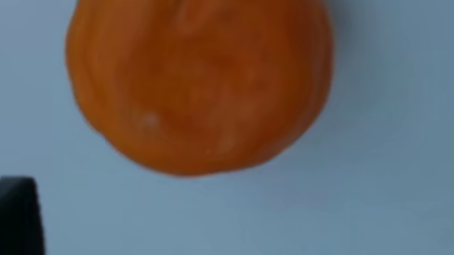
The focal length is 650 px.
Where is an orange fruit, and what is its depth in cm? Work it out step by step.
Pixel: (199, 45)
Opposite edges: (66, 53), (332, 53)
Span in pixels = 332 - 66 = 266 px
True span ≈ 7.4 cm
Distance from the camera = focal length * true span / span in pixels = 650 * 7.4 / 266 = 18.1 cm
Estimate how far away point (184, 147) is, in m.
0.166
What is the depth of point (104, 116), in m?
0.171
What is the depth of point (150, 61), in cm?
16.5
